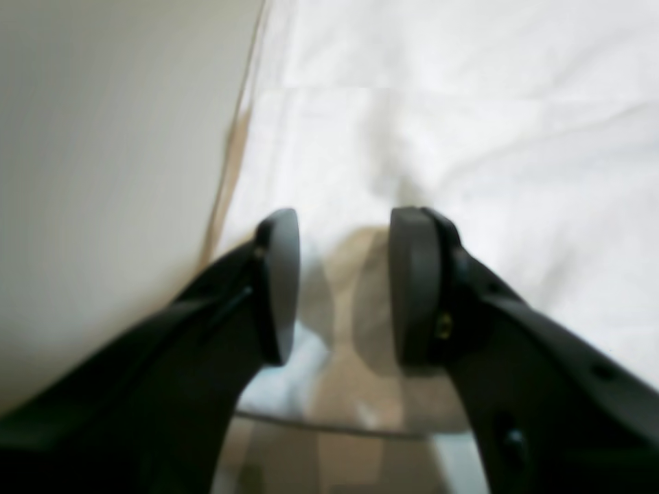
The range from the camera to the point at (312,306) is 14cm.
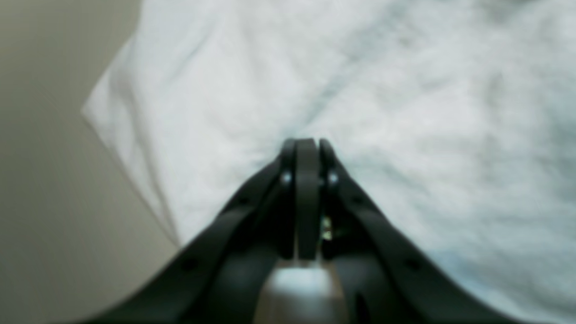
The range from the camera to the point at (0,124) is 23cm.
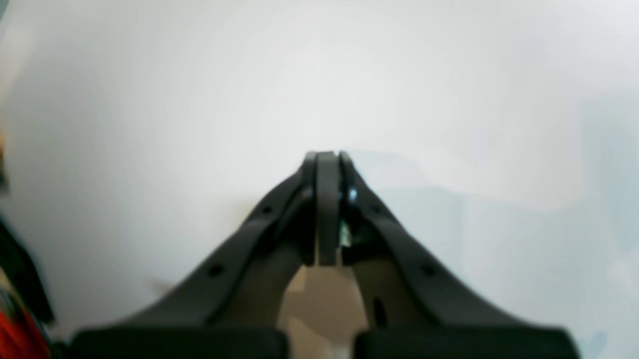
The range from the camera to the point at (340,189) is 10cm.
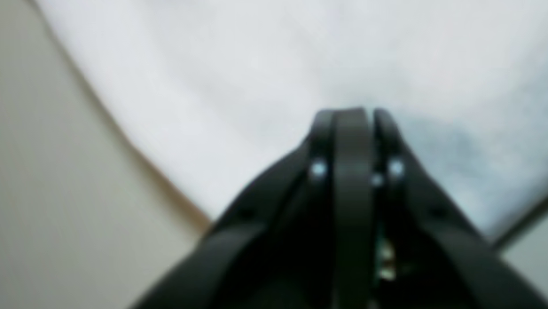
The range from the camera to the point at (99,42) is 18cm.
